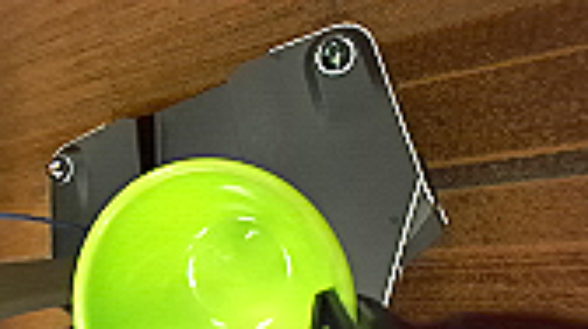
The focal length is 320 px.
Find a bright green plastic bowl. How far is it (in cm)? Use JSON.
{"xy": [211, 253], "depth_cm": 16.8}
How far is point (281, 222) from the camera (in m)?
0.17
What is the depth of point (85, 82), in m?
0.96
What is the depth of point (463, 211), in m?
0.61
